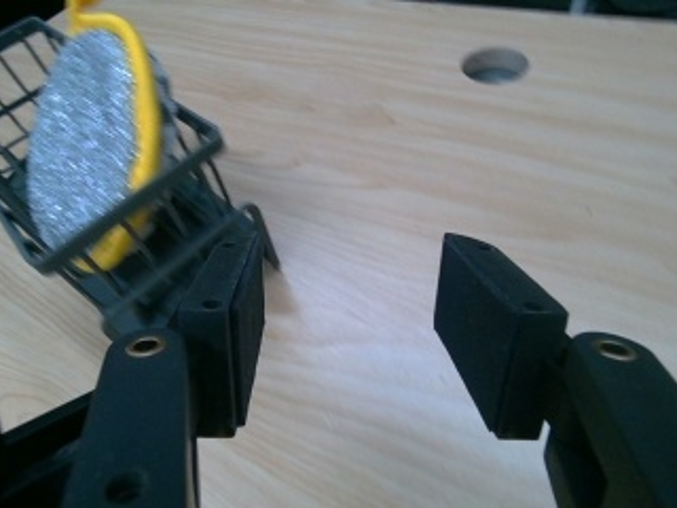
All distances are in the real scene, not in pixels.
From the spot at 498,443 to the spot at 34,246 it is 214 mm.
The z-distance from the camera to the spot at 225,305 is 75 mm.
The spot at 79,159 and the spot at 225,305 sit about 178 mm from each other.
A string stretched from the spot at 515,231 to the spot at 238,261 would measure 214 mm.
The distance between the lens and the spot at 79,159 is 210 mm.
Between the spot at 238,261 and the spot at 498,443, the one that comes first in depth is the spot at 238,261.
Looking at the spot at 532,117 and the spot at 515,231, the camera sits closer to the spot at 515,231.
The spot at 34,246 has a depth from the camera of 181 mm.
